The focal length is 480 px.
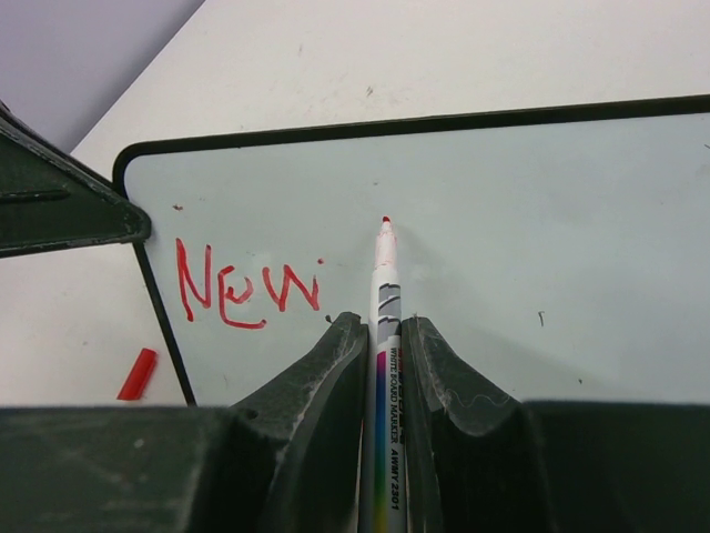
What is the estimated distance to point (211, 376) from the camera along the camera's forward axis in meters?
0.269

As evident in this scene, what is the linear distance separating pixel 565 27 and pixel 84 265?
0.500m

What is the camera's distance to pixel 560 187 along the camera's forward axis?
0.175 metres

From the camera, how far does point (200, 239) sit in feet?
0.764

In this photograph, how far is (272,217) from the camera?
0.710 feet

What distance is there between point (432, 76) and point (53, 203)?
0.346m

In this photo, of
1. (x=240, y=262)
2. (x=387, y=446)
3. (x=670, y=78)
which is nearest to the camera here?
(x=387, y=446)

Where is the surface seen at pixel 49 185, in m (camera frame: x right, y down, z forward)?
(-0.130, -0.034, 0.215)

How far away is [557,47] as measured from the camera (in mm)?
421

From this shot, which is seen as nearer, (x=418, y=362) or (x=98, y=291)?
(x=418, y=362)

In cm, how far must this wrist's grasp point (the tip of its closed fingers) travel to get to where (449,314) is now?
7.0

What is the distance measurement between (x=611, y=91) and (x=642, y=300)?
272 mm

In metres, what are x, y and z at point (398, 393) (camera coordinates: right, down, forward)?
(0.011, 0.031, 0.118)

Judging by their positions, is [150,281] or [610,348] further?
[150,281]

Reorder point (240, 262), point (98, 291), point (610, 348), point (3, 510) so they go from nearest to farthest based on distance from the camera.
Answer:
point (3, 510)
point (610, 348)
point (240, 262)
point (98, 291)

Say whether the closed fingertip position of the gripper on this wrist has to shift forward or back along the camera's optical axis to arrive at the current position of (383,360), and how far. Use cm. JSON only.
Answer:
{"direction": "back", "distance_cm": 2.4}

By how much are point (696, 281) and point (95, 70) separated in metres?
0.630

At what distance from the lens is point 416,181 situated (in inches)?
7.51

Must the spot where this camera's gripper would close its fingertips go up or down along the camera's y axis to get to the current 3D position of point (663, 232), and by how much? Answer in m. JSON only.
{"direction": "up", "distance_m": 0.031}

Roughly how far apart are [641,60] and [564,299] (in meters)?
0.313

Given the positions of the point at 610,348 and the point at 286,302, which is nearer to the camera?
the point at 610,348

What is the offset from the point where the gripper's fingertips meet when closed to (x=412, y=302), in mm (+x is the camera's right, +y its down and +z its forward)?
(17, -2, 64)

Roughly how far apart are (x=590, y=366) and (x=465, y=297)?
63 millimetres

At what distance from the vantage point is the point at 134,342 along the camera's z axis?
40.9 cm

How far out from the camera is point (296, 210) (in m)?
0.212

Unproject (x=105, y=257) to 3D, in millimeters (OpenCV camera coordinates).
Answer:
(-231, -9, 466)

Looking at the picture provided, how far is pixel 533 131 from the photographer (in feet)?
0.560
